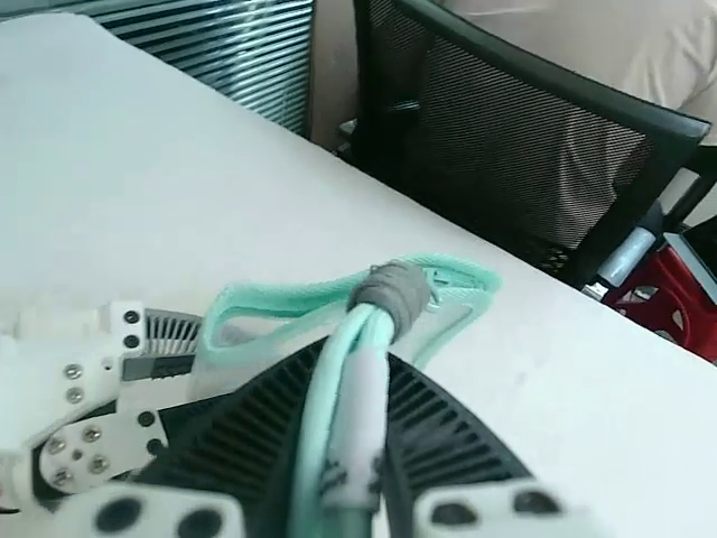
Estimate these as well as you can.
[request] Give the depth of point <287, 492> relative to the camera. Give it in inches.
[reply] 3.9 in.
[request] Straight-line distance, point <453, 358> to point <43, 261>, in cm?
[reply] 33.6 cm.
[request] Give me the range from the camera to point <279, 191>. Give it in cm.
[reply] 52.0 cm.
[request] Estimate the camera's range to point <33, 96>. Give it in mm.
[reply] 527 mm.
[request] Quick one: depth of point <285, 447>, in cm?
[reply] 10.0 cm.
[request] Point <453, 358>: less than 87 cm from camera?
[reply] Yes.
